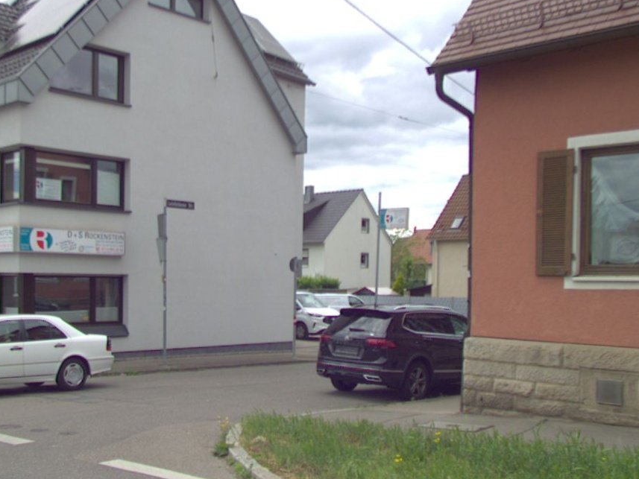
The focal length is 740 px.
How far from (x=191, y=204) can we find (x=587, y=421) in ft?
40.8

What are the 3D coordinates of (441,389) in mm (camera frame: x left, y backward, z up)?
(-2294, -14608, -2831)

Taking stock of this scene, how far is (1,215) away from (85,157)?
4.13 metres

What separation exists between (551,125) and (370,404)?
179 inches

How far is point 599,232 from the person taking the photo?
961 centimetres

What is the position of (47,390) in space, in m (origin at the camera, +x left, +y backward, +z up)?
(4.77, -12.42, -2.58)

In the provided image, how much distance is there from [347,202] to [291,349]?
113ft

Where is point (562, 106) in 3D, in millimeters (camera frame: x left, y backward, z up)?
(-2923, -9736, 1564)

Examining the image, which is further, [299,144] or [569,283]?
[299,144]

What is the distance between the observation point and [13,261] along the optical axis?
16.9 m

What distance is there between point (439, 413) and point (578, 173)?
11.0ft

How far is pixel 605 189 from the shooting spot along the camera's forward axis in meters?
9.60

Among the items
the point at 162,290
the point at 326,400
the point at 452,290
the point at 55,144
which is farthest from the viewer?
the point at 452,290

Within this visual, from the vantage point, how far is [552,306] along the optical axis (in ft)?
31.7

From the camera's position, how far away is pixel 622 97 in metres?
9.31

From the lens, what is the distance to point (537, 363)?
379 inches

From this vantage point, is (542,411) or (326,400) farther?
(326,400)

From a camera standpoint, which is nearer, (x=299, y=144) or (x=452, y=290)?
(x=299, y=144)

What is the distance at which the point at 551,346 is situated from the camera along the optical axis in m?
9.55

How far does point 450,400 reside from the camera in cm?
1210

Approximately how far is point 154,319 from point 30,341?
717 centimetres

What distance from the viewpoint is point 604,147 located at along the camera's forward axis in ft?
31.5

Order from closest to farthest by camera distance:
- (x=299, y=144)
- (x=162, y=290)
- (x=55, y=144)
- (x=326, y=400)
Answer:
(x=326, y=400) < (x=55, y=144) < (x=162, y=290) < (x=299, y=144)
